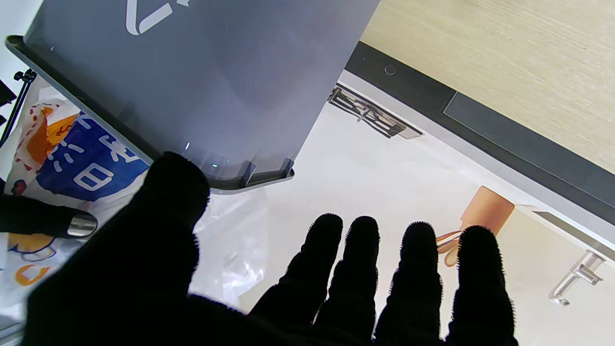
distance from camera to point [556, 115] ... 31.7 centimeters
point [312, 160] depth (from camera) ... 58.1 centimeters
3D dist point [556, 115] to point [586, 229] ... 25.0 centimeters
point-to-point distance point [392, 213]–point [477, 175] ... 17.5 centimeters
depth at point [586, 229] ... 42.1 centimeters
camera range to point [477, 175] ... 50.3 centimeters
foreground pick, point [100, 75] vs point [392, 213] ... Point [100, 75]
